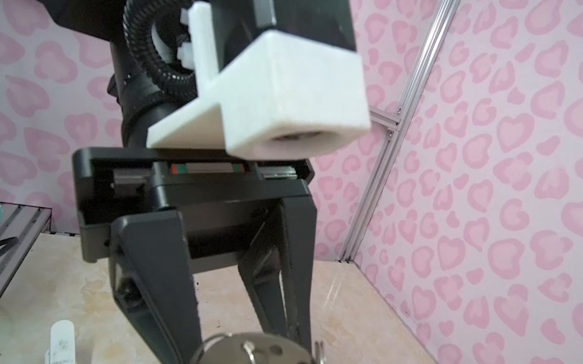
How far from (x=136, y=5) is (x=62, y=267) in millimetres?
558

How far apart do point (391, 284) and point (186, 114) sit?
794 millimetres

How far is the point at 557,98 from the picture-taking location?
1.757ft

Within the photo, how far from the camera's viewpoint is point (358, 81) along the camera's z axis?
0.273 feet

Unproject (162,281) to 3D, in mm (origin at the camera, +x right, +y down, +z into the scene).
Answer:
(-44, 32, 113)

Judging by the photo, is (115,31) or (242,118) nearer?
(242,118)

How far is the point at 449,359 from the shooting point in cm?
60.4

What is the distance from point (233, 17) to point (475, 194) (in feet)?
2.259

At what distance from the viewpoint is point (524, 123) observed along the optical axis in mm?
579

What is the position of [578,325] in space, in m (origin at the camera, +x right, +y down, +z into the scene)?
(0.445, 0.208, 0.432)

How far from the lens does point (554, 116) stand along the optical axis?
0.535 meters

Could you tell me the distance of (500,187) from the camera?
591 mm

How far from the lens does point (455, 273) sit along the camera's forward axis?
0.637 metres

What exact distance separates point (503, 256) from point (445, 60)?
47.9 centimetres

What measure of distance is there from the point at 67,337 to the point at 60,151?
40.4 cm

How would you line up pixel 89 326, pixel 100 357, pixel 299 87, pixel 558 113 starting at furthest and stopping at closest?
1. pixel 558 113
2. pixel 89 326
3. pixel 100 357
4. pixel 299 87

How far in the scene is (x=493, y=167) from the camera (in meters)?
0.616

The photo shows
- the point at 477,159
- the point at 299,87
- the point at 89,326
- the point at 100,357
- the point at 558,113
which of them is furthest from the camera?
the point at 477,159

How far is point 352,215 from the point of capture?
93.8cm

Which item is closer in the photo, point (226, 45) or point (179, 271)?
point (226, 45)

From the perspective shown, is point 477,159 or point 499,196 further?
point 477,159

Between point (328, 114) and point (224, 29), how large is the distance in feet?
0.122

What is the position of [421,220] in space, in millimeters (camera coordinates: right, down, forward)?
(323, 90, 749)
